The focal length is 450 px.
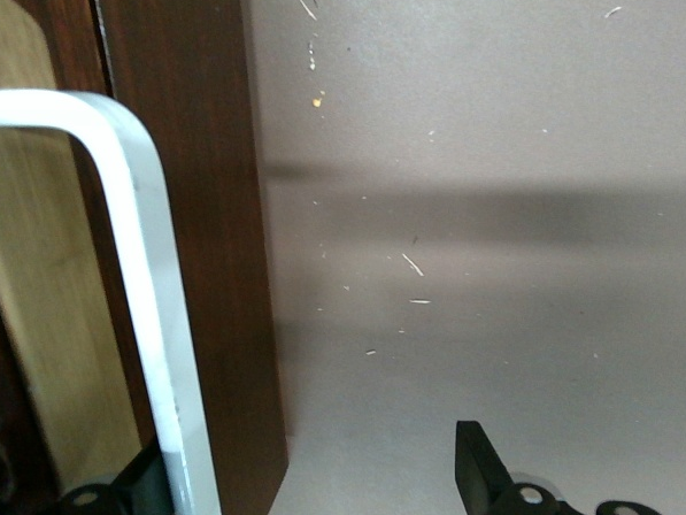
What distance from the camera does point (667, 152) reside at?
0.679 ft

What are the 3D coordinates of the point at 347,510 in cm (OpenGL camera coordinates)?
(0.3, -18.9, -32.8)

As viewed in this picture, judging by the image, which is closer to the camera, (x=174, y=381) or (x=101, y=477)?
(x=174, y=381)

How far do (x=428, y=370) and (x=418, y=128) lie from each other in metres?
0.145

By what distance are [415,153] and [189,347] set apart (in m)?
0.157

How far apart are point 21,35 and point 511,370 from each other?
265mm

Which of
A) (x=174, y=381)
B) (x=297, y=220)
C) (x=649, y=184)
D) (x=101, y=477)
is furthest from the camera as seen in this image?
(x=297, y=220)

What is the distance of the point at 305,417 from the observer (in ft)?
1.009

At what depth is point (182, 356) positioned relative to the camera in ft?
0.410

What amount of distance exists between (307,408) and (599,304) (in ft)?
0.635

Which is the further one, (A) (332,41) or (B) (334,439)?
(B) (334,439)

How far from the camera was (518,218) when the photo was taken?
0.764 feet

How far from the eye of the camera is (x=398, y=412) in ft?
0.949

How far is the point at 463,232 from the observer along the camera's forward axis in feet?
0.793

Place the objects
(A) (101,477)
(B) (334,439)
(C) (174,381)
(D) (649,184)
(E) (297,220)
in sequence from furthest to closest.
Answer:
(B) (334,439) > (E) (297,220) > (D) (649,184) > (A) (101,477) > (C) (174,381)

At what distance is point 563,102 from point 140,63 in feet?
0.603

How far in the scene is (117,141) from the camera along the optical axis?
0.342ft

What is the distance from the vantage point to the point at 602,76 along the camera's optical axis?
0.203m

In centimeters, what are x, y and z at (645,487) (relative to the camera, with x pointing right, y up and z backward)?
(18.7, -14.3, -26.7)

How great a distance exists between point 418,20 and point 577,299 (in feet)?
0.547

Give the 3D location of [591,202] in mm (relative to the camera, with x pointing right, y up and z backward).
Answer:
(126, 28, -222)

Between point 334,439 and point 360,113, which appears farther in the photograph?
point 334,439

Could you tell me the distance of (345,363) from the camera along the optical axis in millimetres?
286
